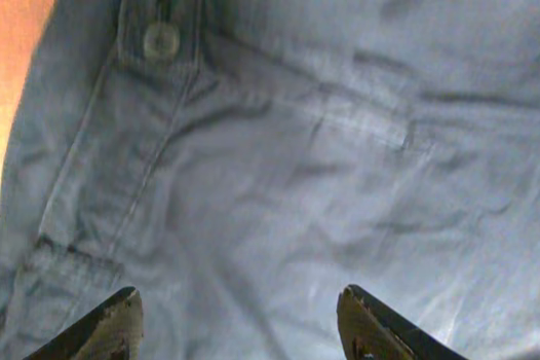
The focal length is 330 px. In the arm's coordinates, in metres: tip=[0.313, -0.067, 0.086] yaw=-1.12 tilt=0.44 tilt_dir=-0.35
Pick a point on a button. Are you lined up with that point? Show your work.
Button: at (161, 35)
Going straight down, the gripper lands at: (183, 218)
Error right in the image ≈ -0.010 m
Error up in the image ≈ 0.096 m
Image right, in the arm's axes = (cos(yaw), sin(yaw)) = (cos(-1.12), sin(-1.12)) = (0.436, -0.900)
Image up, in the arm's axes = (-sin(yaw), cos(yaw)) = (0.900, 0.436)
Move = error right × image right + error up × image up = -0.010 × (0.436, -0.900) + 0.096 × (0.900, 0.436) = (0.082, 0.051) m
Target = tip + move = (0.313, -0.067) + (0.082, 0.051) = (0.395, -0.016) m
Distance to move = √(0.082² + 0.051²) = 0.097 m
Lined up (within 0.02 m)? 0.097 ≥ 0.02, so no
